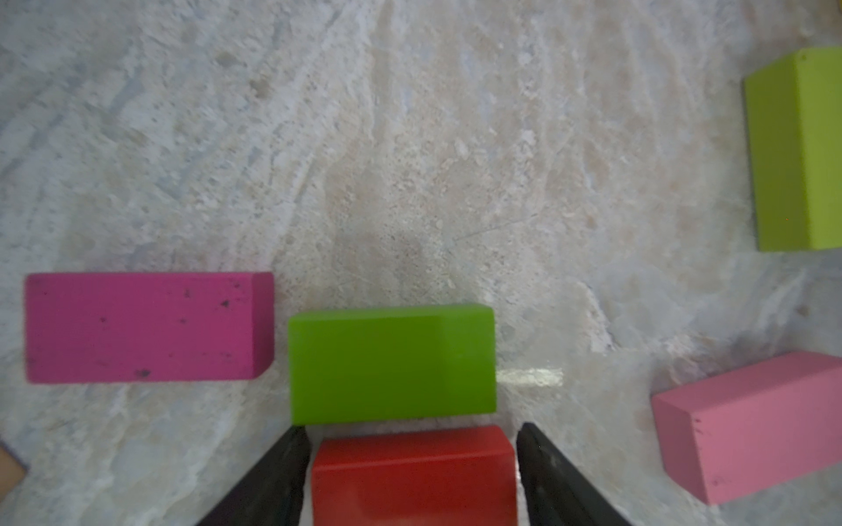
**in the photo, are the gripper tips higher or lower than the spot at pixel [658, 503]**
Higher.

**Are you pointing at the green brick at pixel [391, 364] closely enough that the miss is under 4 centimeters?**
Yes.

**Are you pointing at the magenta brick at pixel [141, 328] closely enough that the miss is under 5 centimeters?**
No.

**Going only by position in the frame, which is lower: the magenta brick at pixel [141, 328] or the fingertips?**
The fingertips.

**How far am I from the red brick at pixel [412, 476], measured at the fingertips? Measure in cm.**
1.1 centimeters.

